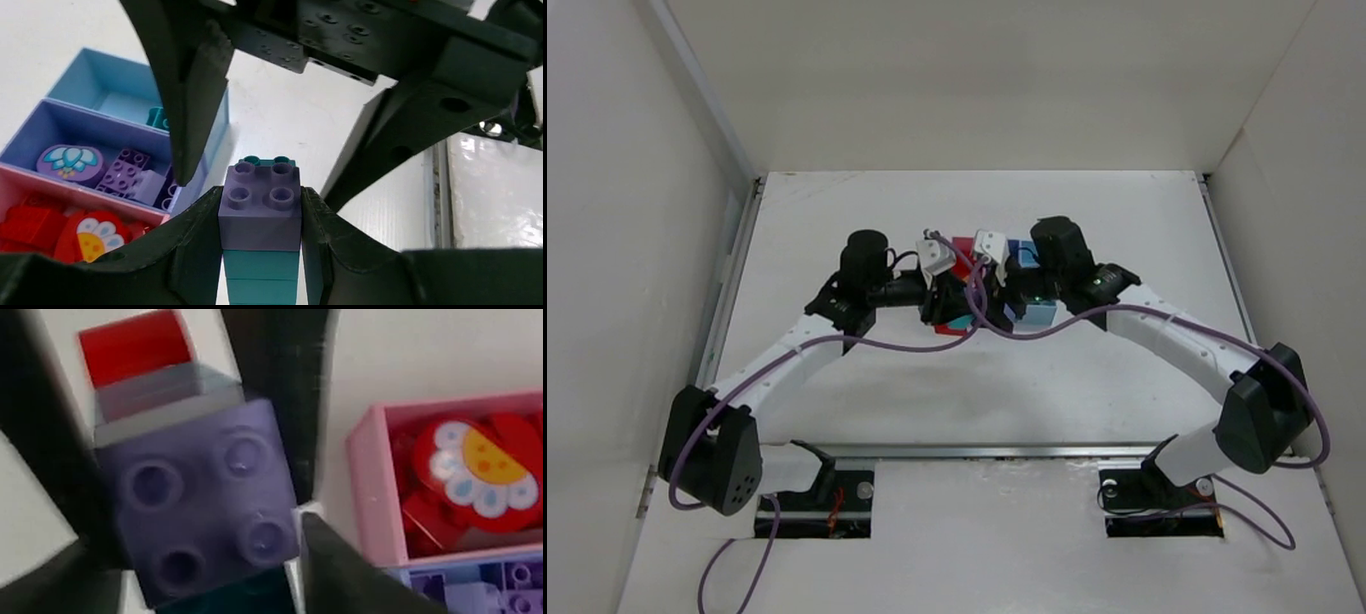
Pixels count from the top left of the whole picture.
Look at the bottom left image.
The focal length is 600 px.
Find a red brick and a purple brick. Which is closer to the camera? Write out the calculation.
Red brick: pixel (132, 347), depth: about 18.1 cm
Purple brick: pixel (192, 501), depth: about 10.4 cm
Depths: 10.4 < 18.1
Closer to the camera: purple brick
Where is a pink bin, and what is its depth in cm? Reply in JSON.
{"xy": [374, 479], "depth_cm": 28.5}
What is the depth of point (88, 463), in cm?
9.5
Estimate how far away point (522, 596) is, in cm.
30.0
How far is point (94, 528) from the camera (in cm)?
10.4
